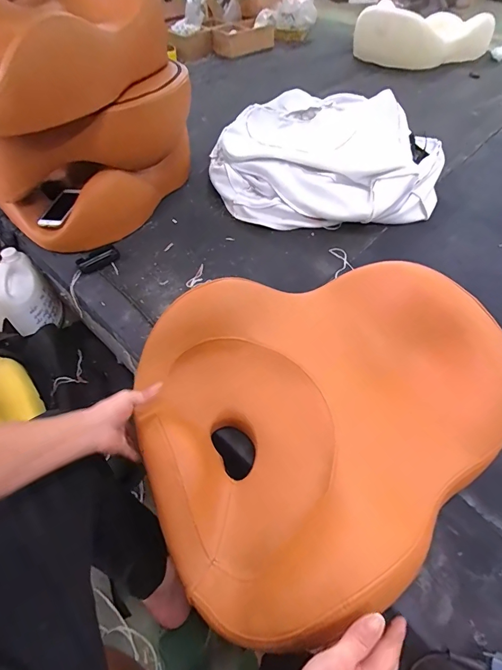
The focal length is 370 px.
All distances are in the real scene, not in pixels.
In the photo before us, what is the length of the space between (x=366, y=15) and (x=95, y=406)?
2186mm

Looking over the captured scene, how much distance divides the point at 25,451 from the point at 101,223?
0.802 m

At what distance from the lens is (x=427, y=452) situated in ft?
1.683

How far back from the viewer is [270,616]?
17.94 inches

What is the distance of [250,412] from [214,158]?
963 mm

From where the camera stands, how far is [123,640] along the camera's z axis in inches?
30.08

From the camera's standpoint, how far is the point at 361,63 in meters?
1.963

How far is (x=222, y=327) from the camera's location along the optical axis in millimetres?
691

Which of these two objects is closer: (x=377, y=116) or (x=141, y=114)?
(x=141, y=114)

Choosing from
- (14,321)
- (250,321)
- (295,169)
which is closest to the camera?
(250,321)

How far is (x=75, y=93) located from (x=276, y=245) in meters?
0.593

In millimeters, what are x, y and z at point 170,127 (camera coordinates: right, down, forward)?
(-221, -571, 1029)

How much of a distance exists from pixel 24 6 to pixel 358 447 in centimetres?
179.8

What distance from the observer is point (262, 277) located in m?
0.968

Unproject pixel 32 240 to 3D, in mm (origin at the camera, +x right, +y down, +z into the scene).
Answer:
(-649, -279, 1109)

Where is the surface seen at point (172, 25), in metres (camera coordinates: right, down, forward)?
(-0.394, -1.554, 1.881)

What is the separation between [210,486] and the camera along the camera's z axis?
60.7cm

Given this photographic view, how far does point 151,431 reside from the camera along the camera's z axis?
628 millimetres

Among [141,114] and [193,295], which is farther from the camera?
[141,114]

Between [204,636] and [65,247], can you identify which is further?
[65,247]

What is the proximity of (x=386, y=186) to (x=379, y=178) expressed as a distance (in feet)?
0.110

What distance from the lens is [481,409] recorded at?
0.520 metres

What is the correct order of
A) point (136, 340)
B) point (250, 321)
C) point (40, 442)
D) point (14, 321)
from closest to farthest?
1. point (40, 442)
2. point (250, 321)
3. point (136, 340)
4. point (14, 321)
